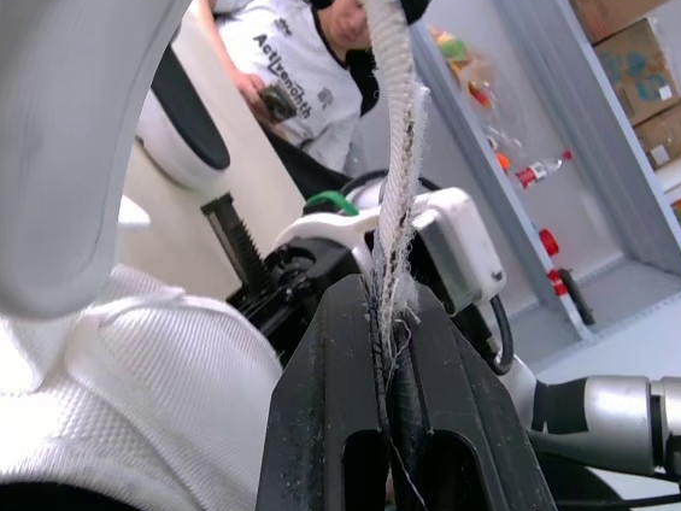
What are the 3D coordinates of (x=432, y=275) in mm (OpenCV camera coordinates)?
(33, 7, 175)

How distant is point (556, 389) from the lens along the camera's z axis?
1.173ft

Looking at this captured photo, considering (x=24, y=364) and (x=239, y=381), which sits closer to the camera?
(x=24, y=364)

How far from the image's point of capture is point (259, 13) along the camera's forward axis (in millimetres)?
1072

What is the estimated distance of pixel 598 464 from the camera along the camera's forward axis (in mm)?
333

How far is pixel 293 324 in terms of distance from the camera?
189 millimetres

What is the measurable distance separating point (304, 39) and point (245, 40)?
13.8 centimetres

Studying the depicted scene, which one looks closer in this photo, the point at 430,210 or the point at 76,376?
the point at 76,376

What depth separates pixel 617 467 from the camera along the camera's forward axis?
32.6 centimetres

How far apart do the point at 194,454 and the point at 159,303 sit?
0.04m

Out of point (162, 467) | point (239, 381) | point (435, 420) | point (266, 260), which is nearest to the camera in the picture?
point (435, 420)

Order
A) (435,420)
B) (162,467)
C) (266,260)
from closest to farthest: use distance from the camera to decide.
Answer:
(435,420)
(162,467)
(266,260)

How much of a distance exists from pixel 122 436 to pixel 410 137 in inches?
2.74

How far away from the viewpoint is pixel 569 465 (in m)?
0.35

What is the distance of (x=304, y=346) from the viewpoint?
0.07 meters

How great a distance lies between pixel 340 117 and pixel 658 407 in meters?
1.03

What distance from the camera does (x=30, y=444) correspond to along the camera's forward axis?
0.07m

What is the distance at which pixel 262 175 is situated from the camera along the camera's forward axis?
0.48m

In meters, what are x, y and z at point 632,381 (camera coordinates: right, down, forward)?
(0.207, 0.090, 0.339)

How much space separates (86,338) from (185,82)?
0.929ft

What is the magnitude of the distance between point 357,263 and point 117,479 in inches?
5.47

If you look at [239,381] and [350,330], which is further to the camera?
[239,381]

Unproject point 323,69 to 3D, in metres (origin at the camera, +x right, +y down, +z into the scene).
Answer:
(-0.040, -0.447, 1.136)
